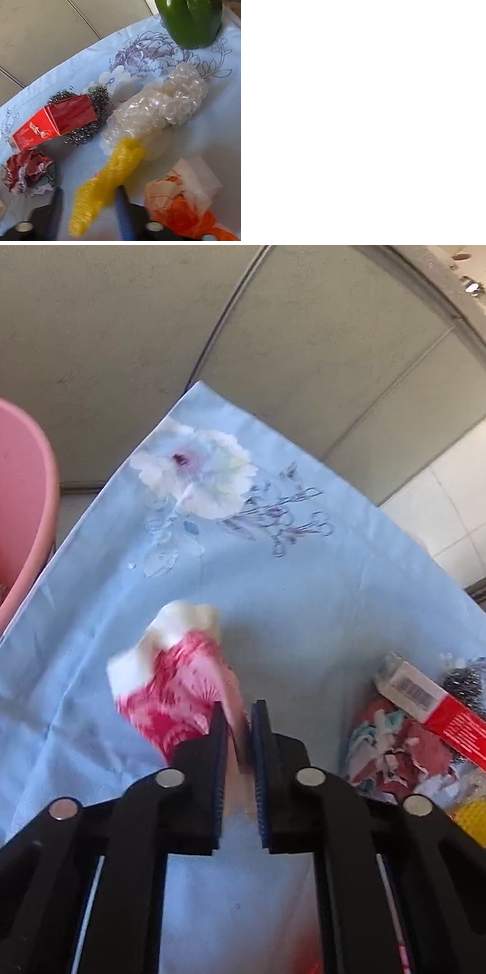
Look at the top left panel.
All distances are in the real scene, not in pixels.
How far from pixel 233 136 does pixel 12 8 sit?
746 millimetres

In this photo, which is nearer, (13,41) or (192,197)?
(192,197)

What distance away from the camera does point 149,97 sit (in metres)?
0.141

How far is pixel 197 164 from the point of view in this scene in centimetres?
11.0

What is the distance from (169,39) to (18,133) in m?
0.213

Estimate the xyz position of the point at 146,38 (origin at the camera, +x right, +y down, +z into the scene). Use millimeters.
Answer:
(39, -112, 240)

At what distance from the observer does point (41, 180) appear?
18.3 cm

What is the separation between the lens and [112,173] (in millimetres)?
120

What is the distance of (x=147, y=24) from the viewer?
0.251 metres

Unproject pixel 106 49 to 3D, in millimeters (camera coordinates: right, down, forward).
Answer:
(-18, -107, 267)

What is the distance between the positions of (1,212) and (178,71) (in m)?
0.272

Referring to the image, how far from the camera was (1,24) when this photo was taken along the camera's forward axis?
0.519 metres

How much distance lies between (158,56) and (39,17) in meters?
0.610

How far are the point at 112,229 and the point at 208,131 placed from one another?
0.372 ft

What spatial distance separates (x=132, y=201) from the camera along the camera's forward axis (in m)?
0.143

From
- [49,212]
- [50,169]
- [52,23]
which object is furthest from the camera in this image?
[52,23]

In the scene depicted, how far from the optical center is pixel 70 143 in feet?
0.638

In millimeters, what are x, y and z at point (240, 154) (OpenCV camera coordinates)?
(94, 22, 122)

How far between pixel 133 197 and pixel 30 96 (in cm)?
26.3

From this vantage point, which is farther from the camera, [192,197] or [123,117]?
[123,117]

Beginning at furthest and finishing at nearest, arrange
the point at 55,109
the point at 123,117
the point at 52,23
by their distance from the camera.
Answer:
1. the point at 52,23
2. the point at 123,117
3. the point at 55,109

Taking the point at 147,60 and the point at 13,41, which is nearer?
the point at 147,60

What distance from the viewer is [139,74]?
22.1cm
